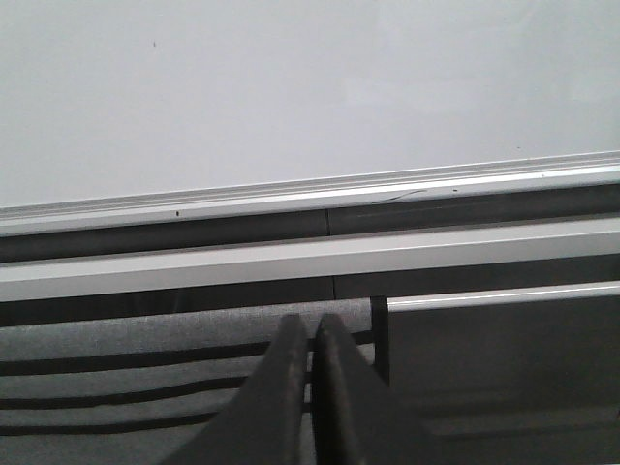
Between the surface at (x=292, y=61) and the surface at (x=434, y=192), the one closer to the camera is the surface at (x=292, y=61).
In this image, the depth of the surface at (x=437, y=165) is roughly 27.7 cm.
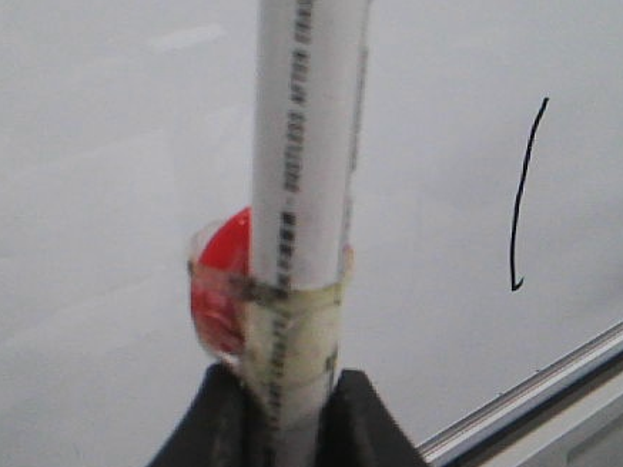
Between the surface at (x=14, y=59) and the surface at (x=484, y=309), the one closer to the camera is the surface at (x=14, y=59).
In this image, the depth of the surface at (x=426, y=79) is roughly 29.1 cm.
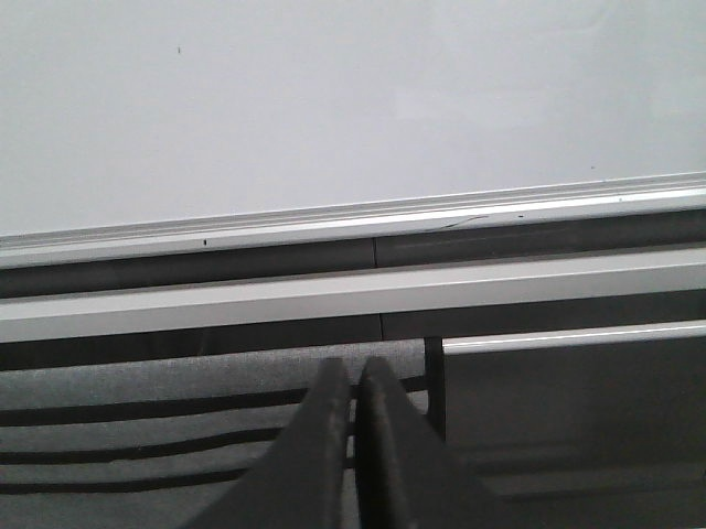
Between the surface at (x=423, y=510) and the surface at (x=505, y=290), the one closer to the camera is the surface at (x=423, y=510).
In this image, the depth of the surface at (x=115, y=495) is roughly 42.6 cm.
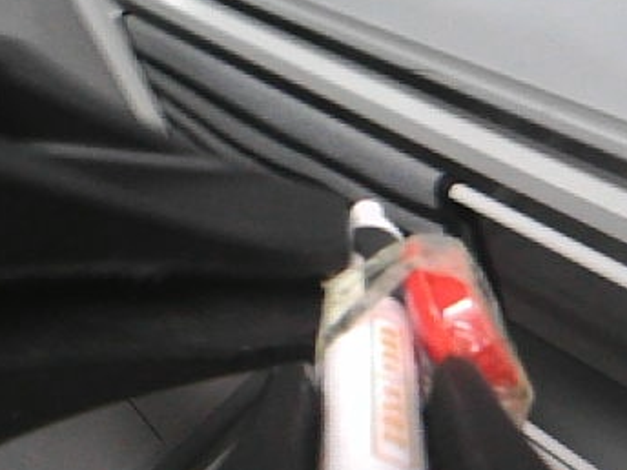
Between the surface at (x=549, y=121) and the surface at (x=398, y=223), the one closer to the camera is the surface at (x=549, y=121).
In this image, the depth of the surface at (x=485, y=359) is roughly 12.0 cm.
